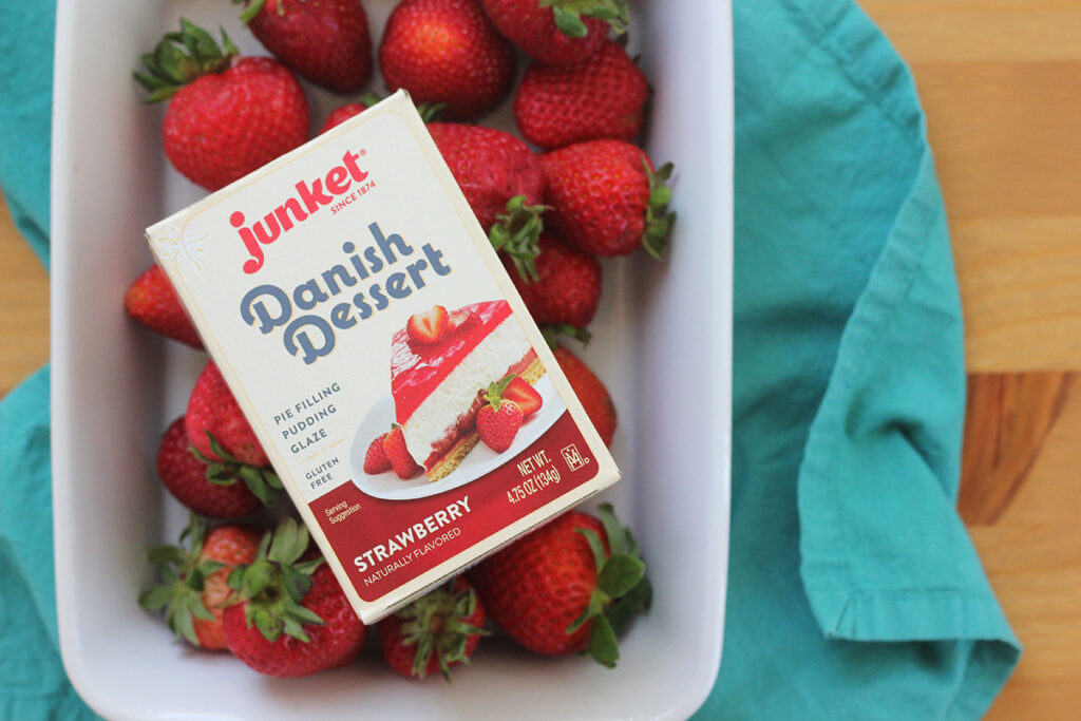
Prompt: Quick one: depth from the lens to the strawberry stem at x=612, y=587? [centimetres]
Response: approx. 39.4 centimetres

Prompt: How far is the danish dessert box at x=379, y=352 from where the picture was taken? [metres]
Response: approx. 0.339 metres

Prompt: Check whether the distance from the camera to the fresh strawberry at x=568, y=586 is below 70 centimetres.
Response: yes

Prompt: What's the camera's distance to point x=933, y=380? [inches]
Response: approx. 17.8 inches

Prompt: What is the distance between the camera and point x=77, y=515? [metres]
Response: approx. 0.382 metres

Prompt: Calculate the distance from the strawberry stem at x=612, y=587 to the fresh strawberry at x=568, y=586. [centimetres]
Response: approx. 1.4 centimetres

